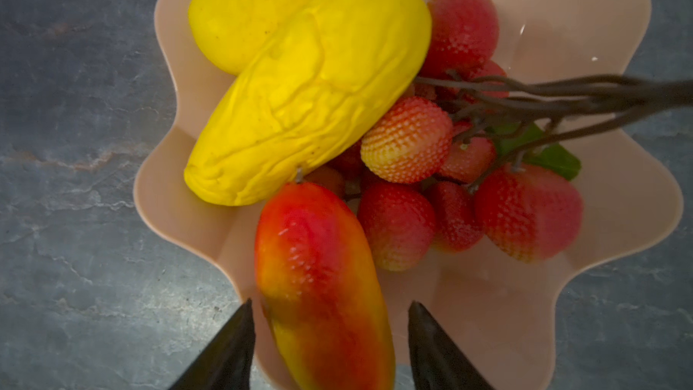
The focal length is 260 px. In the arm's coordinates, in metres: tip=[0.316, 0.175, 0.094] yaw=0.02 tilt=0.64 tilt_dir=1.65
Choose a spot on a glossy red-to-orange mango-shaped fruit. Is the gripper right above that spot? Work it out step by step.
Glossy red-to-orange mango-shaped fruit: pixel (325, 311)
Going straight down, the gripper lands at: (327, 318)
Error right in the image ≈ 0.000 m
Error up in the image ≈ 0.006 m
Image right, in the arm's axes = (cos(yaw), sin(yaw)) = (cos(0.02), sin(0.02)) = (1.000, 0.020)
Image up, in the arm's axes = (-sin(yaw), cos(yaw)) = (-0.020, 1.000)
Move = error right × image right + error up × image up = 0.000 × (1.000, 0.020) + 0.006 × (-0.020, 1.000) = (0.000, 0.006) m
Goal = tip + move = (0.316, 0.175) + (0.000, 0.006) = (0.316, 0.181) m
Length of the move = √(0.000² + 0.006²) = 0.006 m
Lined up (within 0.02 m)? 0.006 < 0.02, so yes
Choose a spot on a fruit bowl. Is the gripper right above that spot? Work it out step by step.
Fruit bowl: pixel (574, 16)
Going straight down, the gripper lands at: (327, 318)
Error right in the image ≈ 0.132 m
Error up in the image ≈ 0.133 m
Image right, in the arm's axes = (cos(yaw), sin(yaw)) = (cos(0.02), sin(0.02)) = (1.000, 0.020)
Image up, in the arm's axes = (-sin(yaw), cos(yaw)) = (-0.020, 1.000)
Move = error right × image right + error up × image up = 0.132 × (1.000, 0.020) + 0.133 × (-0.020, 1.000) = (0.129, 0.136) m
Goal = tip + move = (0.316, 0.175) + (0.129, 0.136) = (0.445, 0.311) m
Length of the move = √(0.129² + 0.136²) = 0.187 m
Lined up (within 0.02 m)? 0.187 ≥ 0.02, so no
